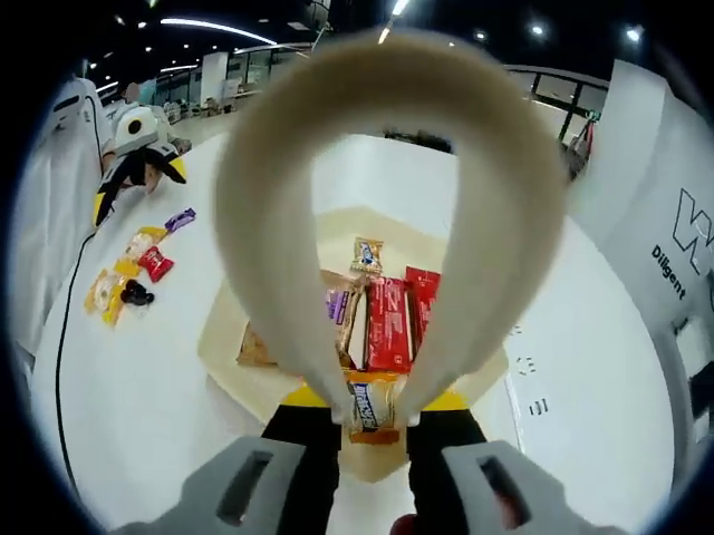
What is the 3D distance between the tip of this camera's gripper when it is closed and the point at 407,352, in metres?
0.020

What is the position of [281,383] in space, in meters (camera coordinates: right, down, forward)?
(-0.054, 0.066, 0.128)

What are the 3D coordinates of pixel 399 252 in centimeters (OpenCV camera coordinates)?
(2.9, -2.4, 22.1)

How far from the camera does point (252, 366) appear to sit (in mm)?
130

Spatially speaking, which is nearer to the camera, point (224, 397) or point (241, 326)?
point (224, 397)

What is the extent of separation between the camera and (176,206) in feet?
0.760

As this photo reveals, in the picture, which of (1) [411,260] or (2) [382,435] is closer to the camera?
(2) [382,435]

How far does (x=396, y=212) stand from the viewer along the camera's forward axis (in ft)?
0.976

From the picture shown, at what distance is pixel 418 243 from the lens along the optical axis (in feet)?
0.727

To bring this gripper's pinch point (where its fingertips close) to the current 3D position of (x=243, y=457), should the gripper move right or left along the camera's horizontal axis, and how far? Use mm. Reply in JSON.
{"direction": "left", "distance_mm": 46}

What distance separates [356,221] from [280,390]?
16.3 centimetres

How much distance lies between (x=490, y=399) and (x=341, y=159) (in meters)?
0.436

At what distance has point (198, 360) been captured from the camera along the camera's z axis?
0.404 ft

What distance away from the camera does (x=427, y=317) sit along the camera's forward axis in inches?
6.35

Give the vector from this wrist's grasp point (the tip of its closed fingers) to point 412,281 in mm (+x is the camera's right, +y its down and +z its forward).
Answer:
(22, -52, 58)

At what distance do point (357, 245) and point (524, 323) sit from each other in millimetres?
190

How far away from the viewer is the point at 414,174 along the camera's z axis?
421mm

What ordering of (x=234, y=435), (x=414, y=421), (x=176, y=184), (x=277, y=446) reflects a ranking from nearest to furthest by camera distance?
(x=277, y=446) < (x=414, y=421) < (x=234, y=435) < (x=176, y=184)

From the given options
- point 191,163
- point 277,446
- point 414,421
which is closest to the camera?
point 277,446

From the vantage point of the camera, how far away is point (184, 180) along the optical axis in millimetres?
244

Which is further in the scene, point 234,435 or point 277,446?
point 234,435

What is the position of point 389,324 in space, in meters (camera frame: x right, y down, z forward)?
(0.013, 0.031, 0.152)

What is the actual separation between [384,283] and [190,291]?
0.541 ft

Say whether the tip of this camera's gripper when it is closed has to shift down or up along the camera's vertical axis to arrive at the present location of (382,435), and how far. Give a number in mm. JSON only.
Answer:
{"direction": "down", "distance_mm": 29}

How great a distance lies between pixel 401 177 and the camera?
1.284 ft

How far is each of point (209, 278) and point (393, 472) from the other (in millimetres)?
203

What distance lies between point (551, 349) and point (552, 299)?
0.092 metres
